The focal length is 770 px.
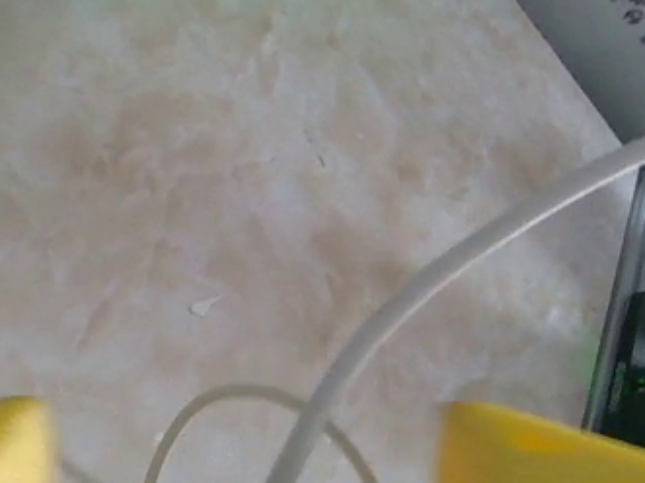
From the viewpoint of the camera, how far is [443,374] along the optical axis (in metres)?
0.391

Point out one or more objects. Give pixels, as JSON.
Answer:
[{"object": "pale wire", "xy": [312, 433]}]

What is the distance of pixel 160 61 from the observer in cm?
33.0

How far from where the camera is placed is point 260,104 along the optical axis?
1.200ft

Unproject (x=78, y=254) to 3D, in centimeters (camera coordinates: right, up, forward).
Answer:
(-8.8, -0.5, 27.1)

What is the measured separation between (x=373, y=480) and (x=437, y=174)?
190mm

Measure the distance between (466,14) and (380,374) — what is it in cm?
30.5

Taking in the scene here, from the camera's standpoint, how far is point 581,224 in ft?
1.810

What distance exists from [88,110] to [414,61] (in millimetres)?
246

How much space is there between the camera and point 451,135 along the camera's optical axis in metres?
0.478

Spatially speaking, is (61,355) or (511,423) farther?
(61,355)

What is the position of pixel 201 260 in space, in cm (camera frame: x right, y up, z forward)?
(-4.9, -0.7, 30.9)

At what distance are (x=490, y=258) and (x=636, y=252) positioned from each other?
195 mm

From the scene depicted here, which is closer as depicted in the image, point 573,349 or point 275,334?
point 275,334

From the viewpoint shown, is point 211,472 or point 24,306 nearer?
point 24,306

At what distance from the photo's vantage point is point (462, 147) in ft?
1.577

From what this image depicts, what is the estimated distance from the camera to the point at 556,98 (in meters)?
0.604

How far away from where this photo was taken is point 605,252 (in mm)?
562
